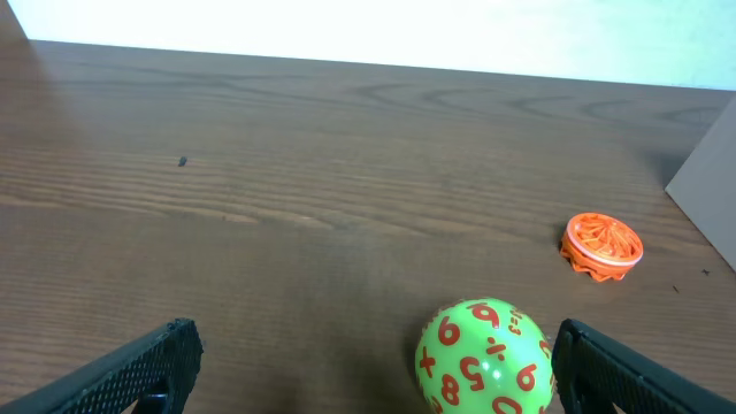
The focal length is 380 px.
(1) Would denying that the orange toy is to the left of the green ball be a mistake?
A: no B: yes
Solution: A
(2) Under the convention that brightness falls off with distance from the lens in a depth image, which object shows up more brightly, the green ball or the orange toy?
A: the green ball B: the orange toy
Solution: A
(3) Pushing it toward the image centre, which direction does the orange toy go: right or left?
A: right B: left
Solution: B
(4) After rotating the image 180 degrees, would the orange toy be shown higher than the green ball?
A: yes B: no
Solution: B
